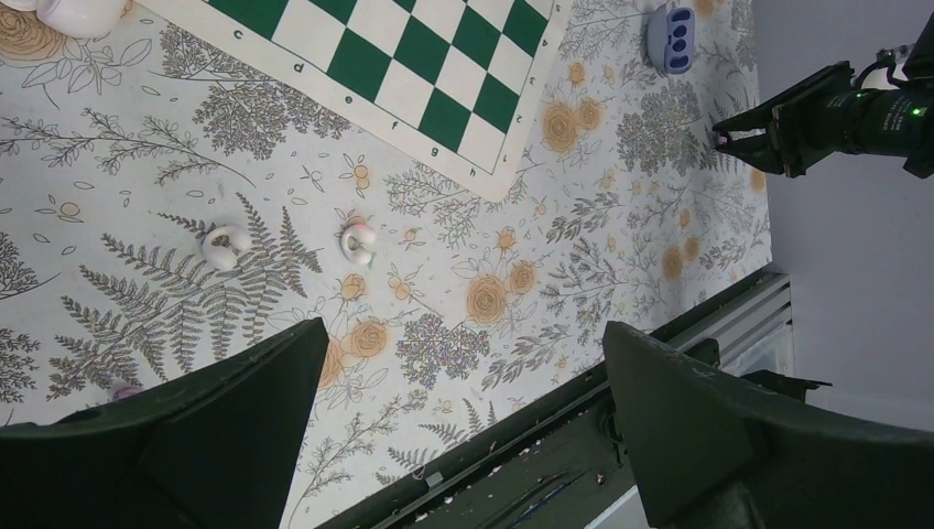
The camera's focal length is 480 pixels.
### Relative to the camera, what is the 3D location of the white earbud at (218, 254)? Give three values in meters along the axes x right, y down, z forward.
(-0.146, -0.009, 0.274)

